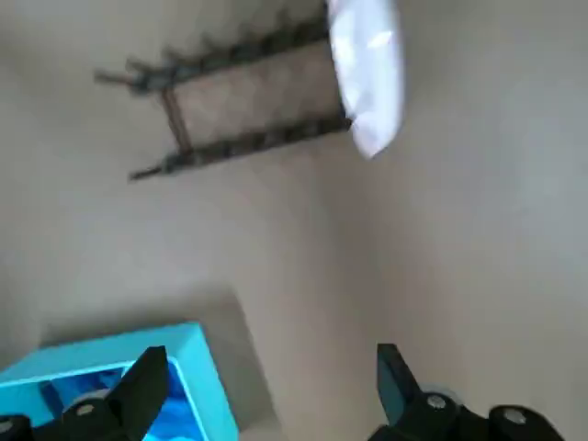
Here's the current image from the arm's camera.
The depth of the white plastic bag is 10.1 inches.
